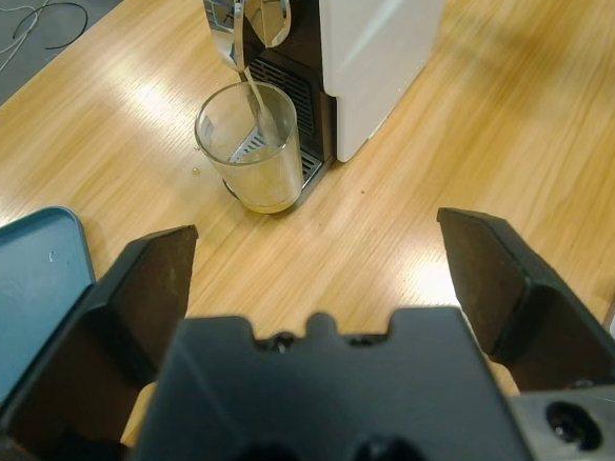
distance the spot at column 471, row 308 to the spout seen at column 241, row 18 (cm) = 18.3
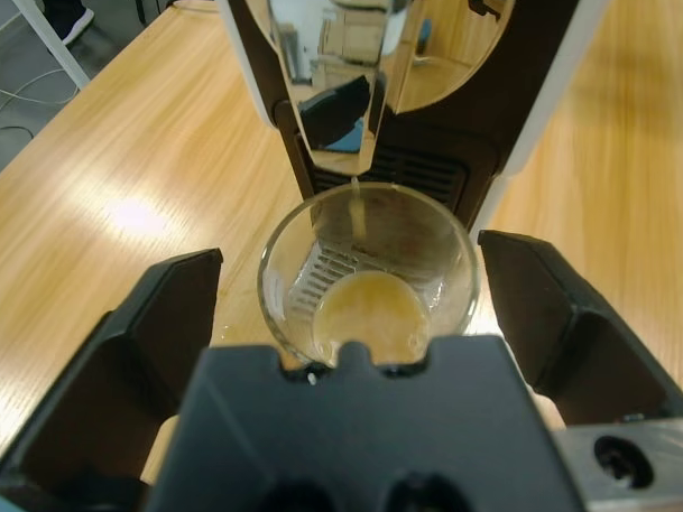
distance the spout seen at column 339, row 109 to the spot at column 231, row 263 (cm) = 18.3
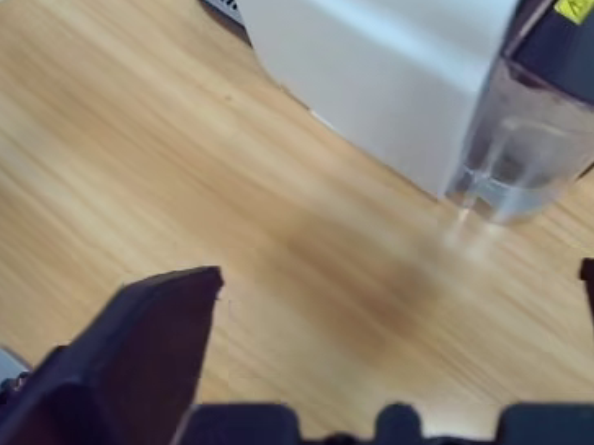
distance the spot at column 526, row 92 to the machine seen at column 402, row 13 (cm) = 6.5
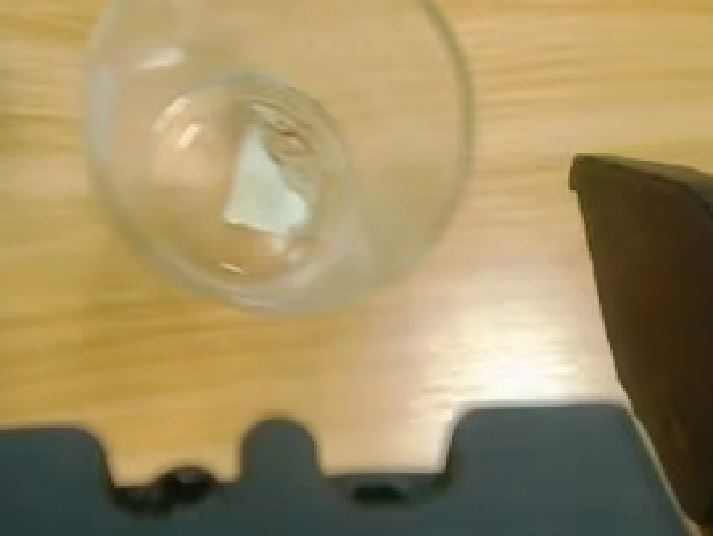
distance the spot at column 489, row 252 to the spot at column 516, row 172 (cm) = 2.5
